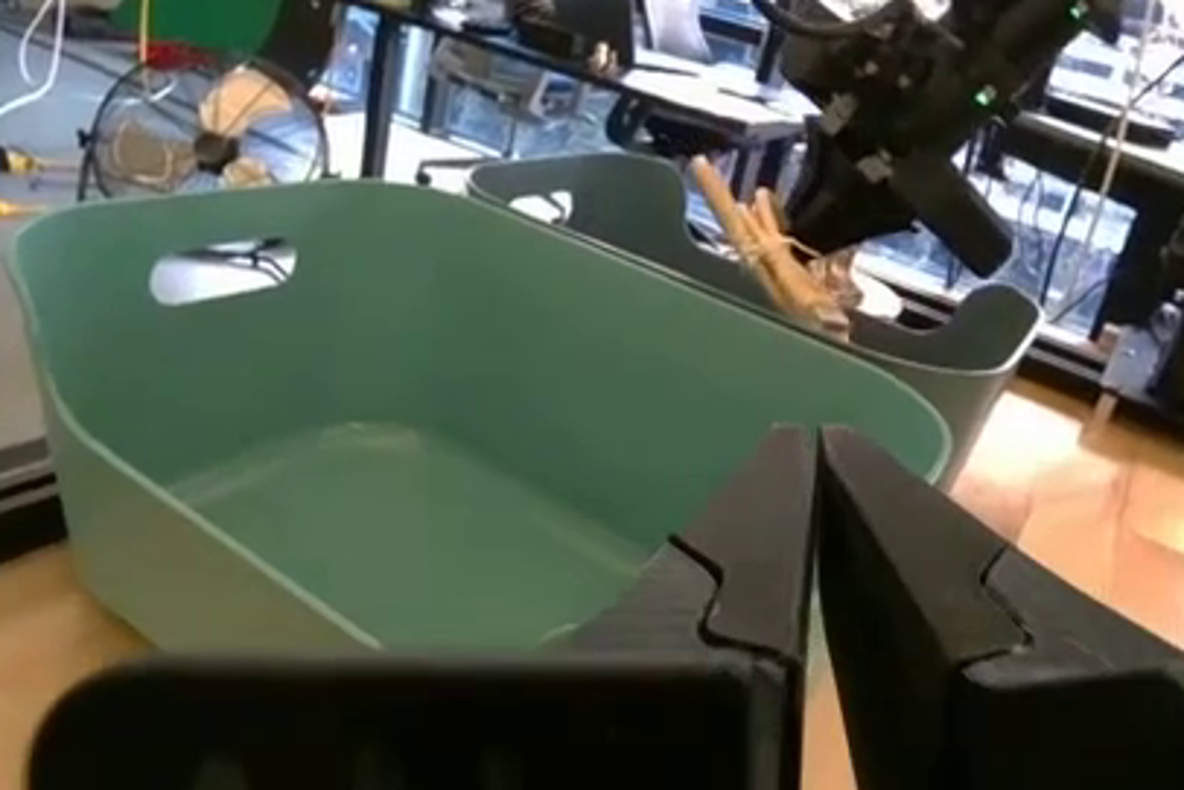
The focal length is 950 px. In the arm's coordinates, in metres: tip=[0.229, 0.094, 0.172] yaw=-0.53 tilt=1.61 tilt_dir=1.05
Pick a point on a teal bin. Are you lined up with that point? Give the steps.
Teal bin: at (395, 447)
Where the gripper would land if it went straight down: below the picture
Error right in the picture ~ -0.118 m
Error up in the picture ~ 0.296 m
Picture right, in the arm's axes = (cos(yaw), sin(yaw)) = (cos(-0.53), sin(-0.53)) = (0.863, -0.506)
Picture up, in the arm's axes = (-sin(yaw), cos(yaw)) = (0.506, 0.863)
Move = error right * picture right + error up * picture up = -0.118 * (0.863, -0.506) + 0.296 * (0.506, 0.863) = (0.048, 0.315) m
Target = tip + move = (0.229, 0.094) + (0.048, 0.315) = (0.277, 0.409) m
Distance to move = sqrt(0.048**2 + 0.315**2) = 0.319 m
Lined up (within 0.02 m)? 0.319 >= 0.02, so no
